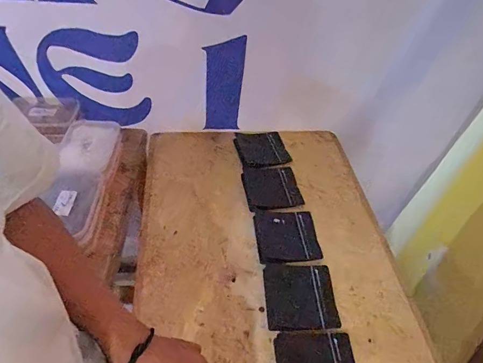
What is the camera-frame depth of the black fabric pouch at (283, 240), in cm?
81.3
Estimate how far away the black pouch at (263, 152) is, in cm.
99.8
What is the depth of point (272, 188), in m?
0.902
